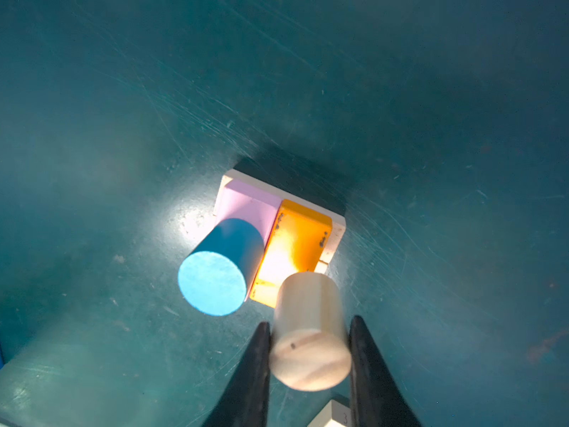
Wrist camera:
the pink bar at (249, 203) to the teal cylinder at (216, 273) dist	4 centimeters
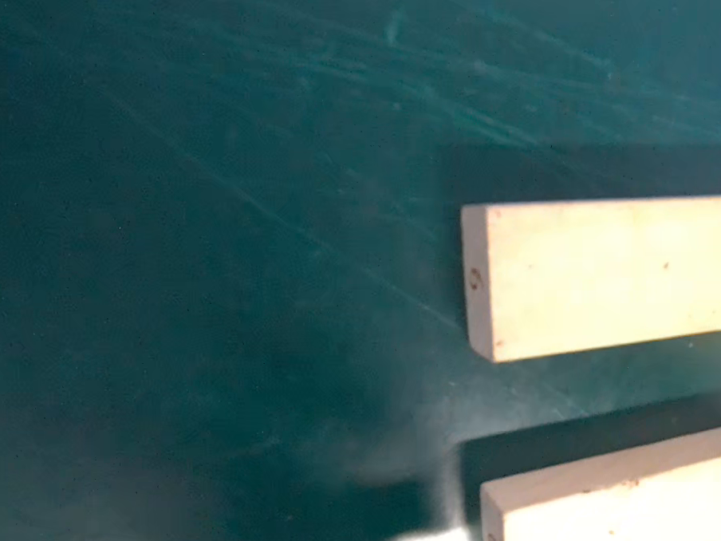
point (512, 374) to the tabletop at (85, 202) dist	8 centimeters
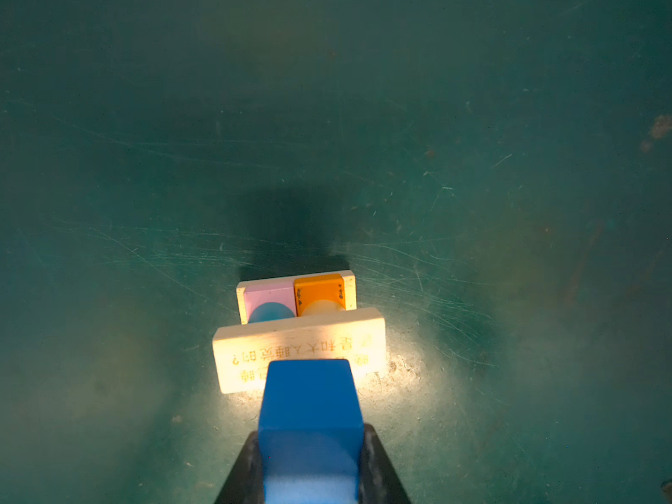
point (396, 402) to the blue cube at (308, 398) dist	16 centimeters
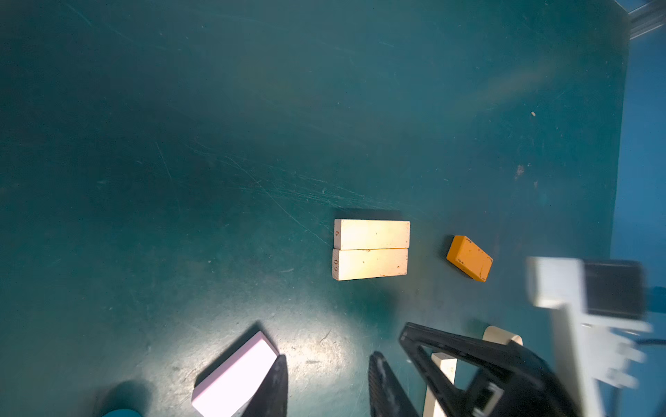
the pink bar at (234, 379) to the orange bar at (469, 258) dist	25 centimeters
